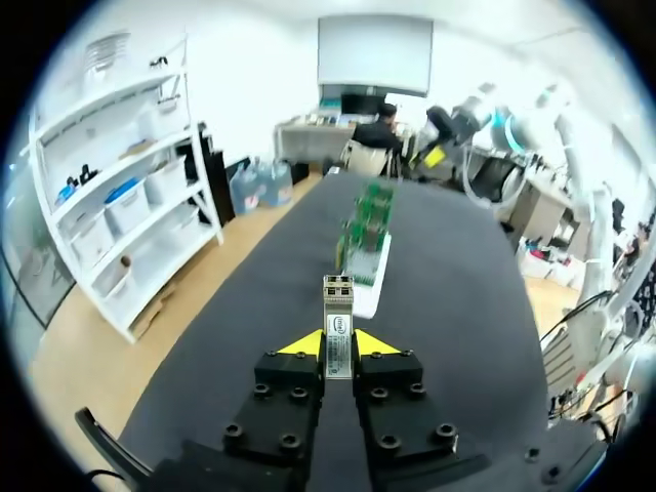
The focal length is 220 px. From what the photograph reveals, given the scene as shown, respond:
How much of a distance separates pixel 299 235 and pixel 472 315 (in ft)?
1.413

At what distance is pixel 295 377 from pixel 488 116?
0.631m

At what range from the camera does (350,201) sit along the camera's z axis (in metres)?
0.673

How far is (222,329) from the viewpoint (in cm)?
31.6

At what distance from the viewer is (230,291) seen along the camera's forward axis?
0.382m

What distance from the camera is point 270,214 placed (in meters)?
2.042

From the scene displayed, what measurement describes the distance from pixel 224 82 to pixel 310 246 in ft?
7.547

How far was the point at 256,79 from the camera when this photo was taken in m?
1.830

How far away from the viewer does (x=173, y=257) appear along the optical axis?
1.243 metres

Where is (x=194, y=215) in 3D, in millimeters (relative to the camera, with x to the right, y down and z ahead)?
(-1067, -260, 1331)

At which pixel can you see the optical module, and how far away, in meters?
(338, 309), 0.111 meters

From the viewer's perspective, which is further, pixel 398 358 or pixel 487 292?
pixel 487 292

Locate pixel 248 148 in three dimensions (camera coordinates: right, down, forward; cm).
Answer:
(-107.8, -123.6, 223.0)

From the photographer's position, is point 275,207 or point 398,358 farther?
point 275,207

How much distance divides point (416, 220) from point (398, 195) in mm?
168

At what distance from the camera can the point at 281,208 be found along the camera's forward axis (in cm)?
214.5

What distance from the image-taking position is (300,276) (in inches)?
16.63

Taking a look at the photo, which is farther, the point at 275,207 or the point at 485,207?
the point at 275,207
